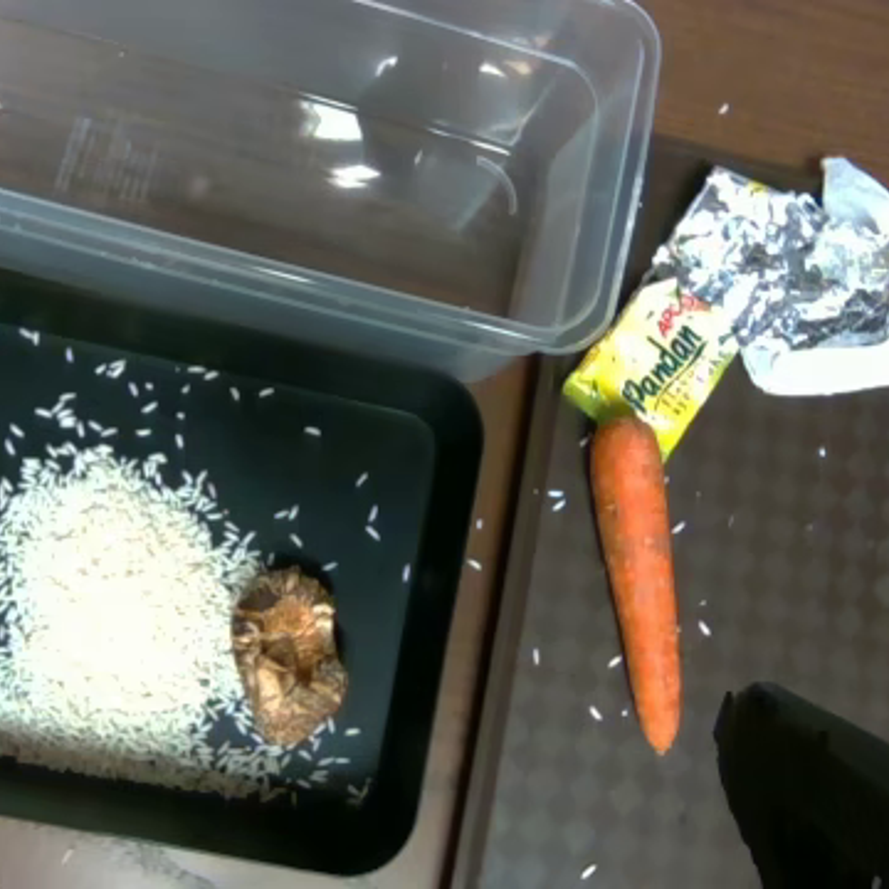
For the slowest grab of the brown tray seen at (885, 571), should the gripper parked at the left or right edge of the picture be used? left
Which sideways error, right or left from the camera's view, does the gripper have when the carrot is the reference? left
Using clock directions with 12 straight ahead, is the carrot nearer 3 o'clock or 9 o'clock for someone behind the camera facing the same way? 3 o'clock
